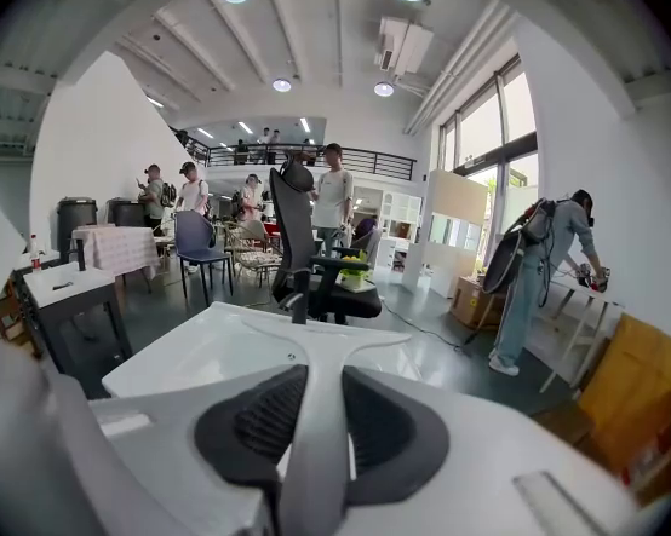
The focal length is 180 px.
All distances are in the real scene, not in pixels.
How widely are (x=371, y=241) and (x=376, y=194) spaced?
483.3cm

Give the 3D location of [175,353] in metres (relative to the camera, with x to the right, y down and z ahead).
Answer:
(-0.356, 0.190, 0.300)

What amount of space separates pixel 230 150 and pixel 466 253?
25.408 ft

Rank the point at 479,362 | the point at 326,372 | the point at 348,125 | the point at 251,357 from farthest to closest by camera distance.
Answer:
1. the point at 348,125
2. the point at 479,362
3. the point at 251,357
4. the point at 326,372

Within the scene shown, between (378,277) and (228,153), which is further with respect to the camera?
(228,153)

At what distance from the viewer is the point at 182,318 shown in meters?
1.146

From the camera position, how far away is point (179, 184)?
10.628ft

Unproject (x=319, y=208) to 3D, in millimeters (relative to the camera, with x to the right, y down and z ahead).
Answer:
(-174, -644, 1925)

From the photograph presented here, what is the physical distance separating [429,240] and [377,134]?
16.073 feet

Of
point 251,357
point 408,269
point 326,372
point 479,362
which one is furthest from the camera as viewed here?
point 408,269

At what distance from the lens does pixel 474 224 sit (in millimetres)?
2522

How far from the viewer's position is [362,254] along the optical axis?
1.074 metres

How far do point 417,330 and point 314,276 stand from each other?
1272 millimetres

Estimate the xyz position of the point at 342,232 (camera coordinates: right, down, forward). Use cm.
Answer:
(6.9, -35.9, 184.9)

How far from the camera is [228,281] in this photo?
2.089 meters

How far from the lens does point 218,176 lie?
17.835 ft

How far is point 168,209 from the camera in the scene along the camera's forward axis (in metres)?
2.753

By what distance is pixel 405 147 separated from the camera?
17.970ft

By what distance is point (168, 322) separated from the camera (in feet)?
3.447

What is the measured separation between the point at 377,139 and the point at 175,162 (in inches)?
231.83

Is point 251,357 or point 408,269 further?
point 408,269

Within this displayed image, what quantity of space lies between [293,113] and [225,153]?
282.6cm

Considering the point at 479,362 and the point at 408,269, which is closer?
the point at 479,362
